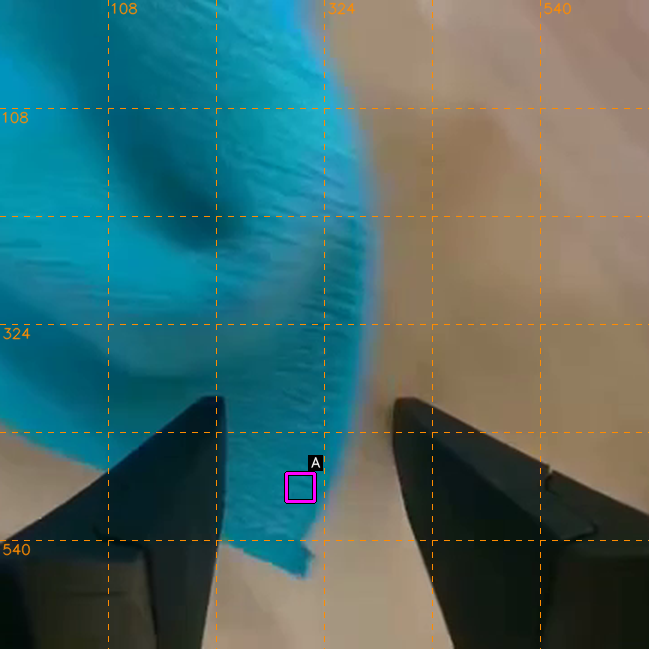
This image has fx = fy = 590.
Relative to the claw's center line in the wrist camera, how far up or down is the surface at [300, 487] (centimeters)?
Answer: 1.6 centimetres down.
